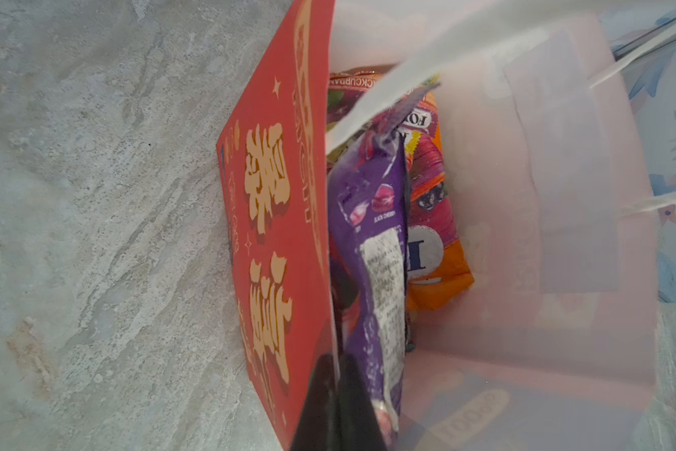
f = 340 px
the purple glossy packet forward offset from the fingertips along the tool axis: 5 cm
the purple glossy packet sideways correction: Right by 1 cm
